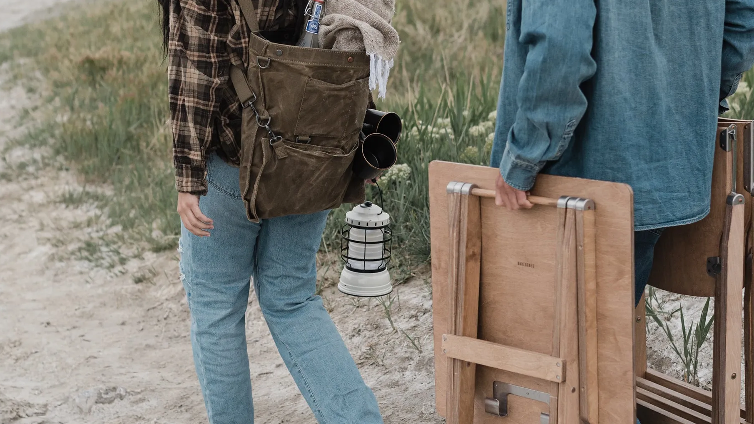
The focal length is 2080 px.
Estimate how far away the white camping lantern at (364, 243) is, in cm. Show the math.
Edges: (365, 201), (364, 296)
Real span: about 34.8 cm
Span in the image = sqrt((365 - 364)^2 + (296 - 201)^2) = 95 px
Depth = focal length * real span / span in the image = 2080 * 34.8 / 95 = 761.9 cm
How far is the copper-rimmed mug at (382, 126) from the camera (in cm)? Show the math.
Edges: (363, 120), (401, 130)
Real span: about 11.8 cm
Span in the image = sqrt((401 - 363)^2 + (130 - 120)^2) = 39 px
Depth = focal length * real span / span in the image = 2080 * 11.8 / 39 = 629.3 cm
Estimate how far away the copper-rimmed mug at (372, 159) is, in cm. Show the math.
Edges: (374, 132), (374, 179)
Real span: about 13.7 cm
Span in the image = 179 - 132 = 47 px
Depth = focal length * real span / span in the image = 2080 * 13.7 / 47 = 606.3 cm
